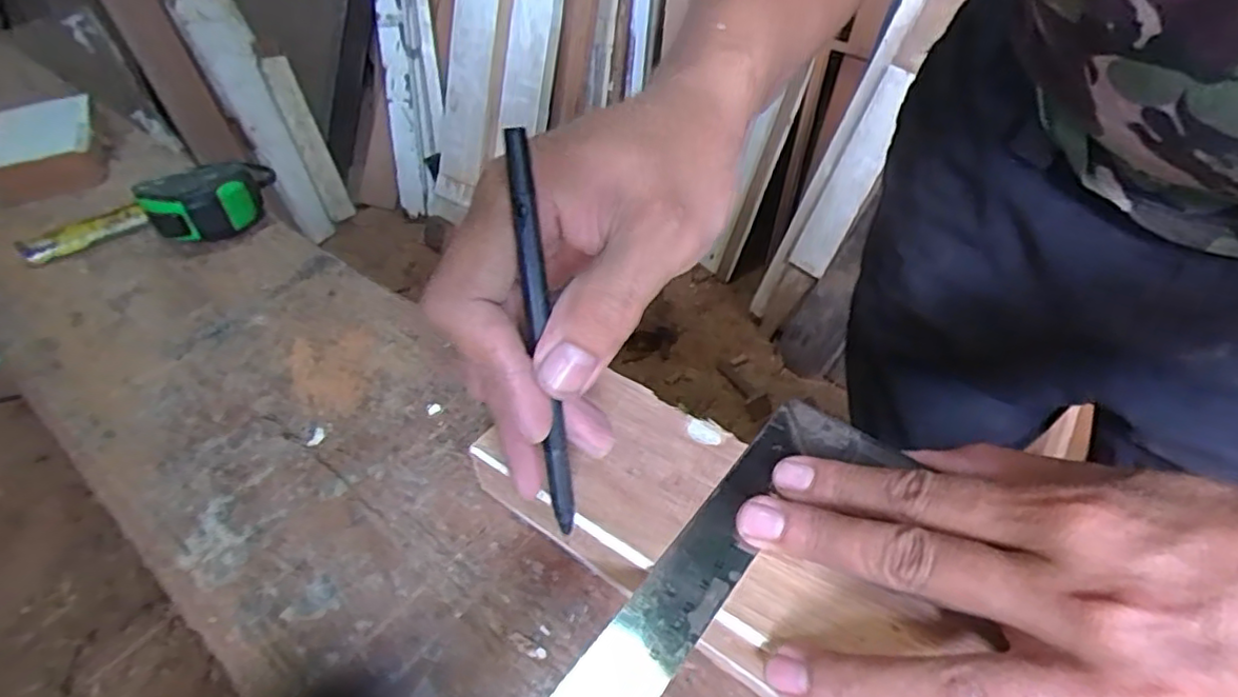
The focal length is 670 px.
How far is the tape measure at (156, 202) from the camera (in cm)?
52.9
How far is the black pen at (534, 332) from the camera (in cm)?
21.2
